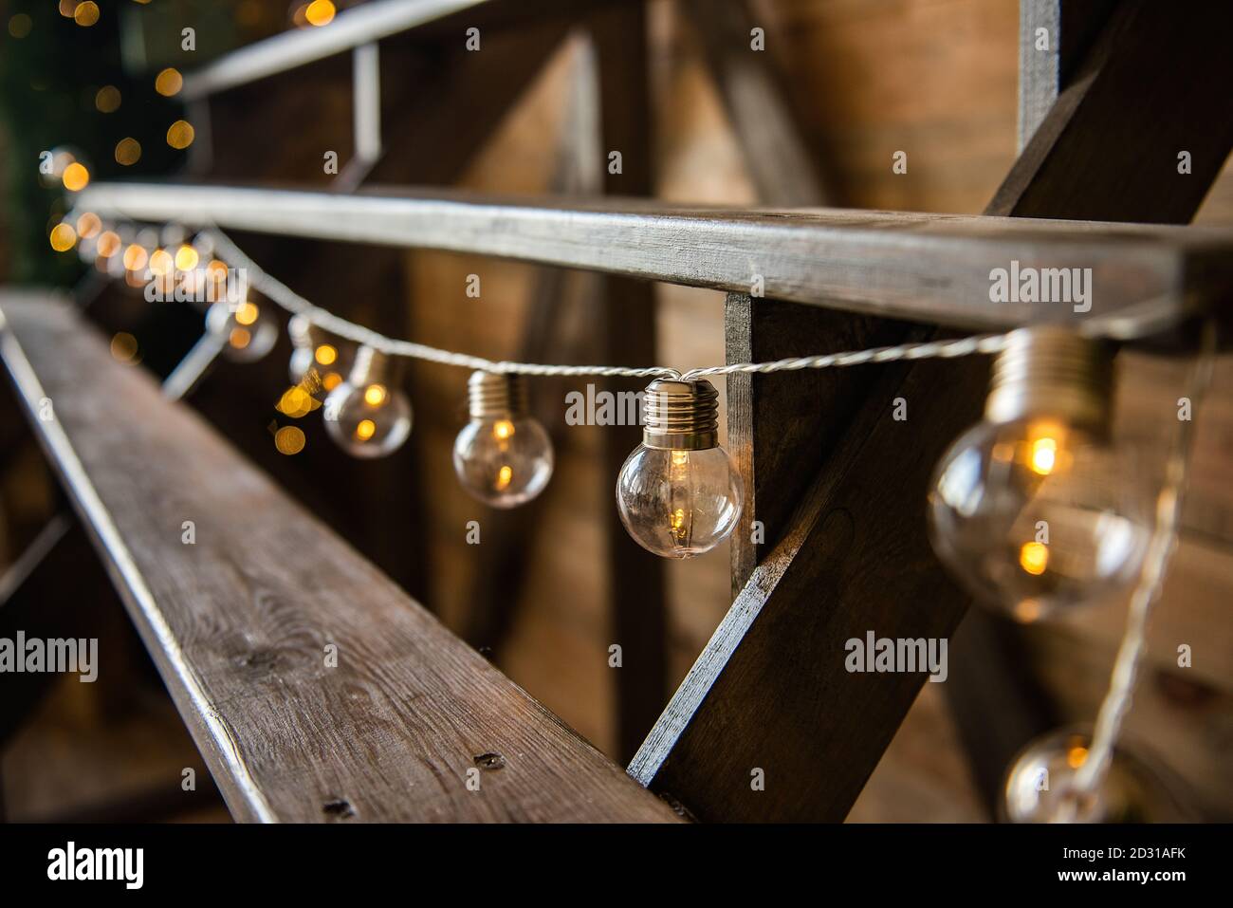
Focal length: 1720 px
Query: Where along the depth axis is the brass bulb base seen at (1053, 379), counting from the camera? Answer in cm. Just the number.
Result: 39.0
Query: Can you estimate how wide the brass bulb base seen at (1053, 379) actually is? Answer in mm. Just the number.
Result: 27
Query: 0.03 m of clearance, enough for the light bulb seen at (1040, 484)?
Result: no
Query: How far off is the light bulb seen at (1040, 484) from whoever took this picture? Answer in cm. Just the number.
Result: 40.5
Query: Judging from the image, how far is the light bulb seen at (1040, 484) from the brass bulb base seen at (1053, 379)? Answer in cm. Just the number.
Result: 2.8
